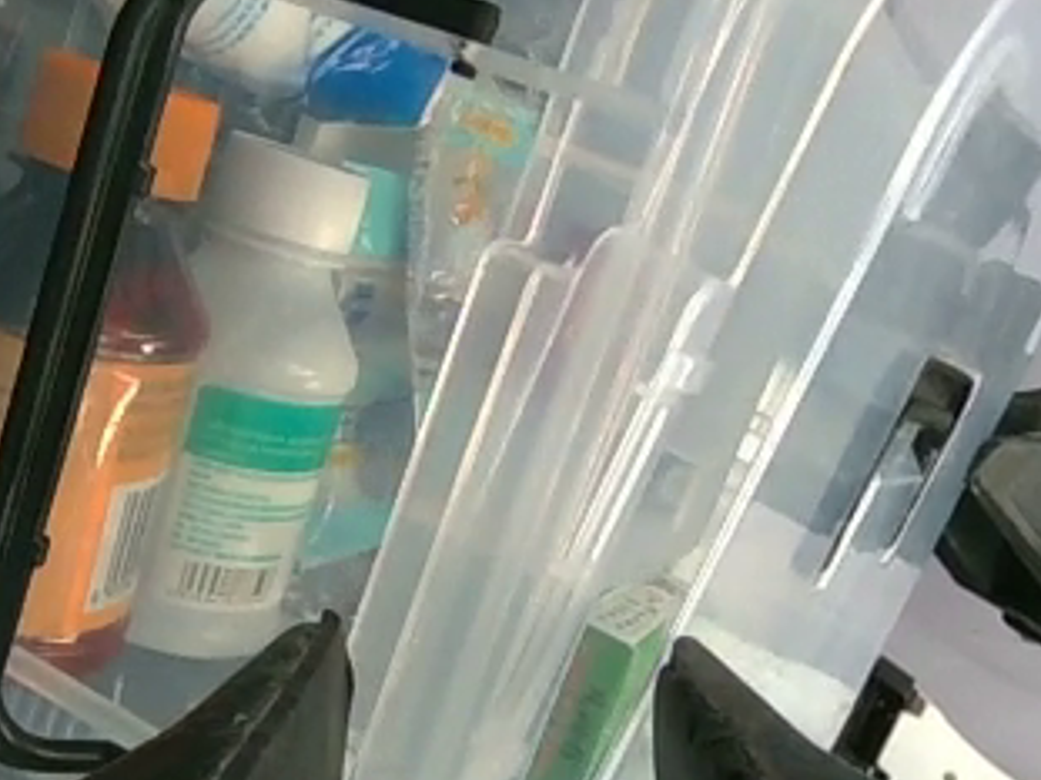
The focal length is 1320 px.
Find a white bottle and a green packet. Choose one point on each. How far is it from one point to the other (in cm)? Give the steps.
White bottle: pixel (282, 215), depth ≈ 18.1 cm
Green packet: pixel (617, 654), depth ≈ 15.1 cm
Offset across the image ≈ 7.1 cm
Depth offset = 18.1 - 15.1 = 3.0 cm
Straight-line distance = sqrt(offset across the image^2 + depth offset^2) = sqrt(7.1^2 + 3.0^2) = 7.7 cm
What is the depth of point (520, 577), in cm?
14.4
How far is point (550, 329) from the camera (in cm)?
13.8
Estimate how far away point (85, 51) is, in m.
0.184
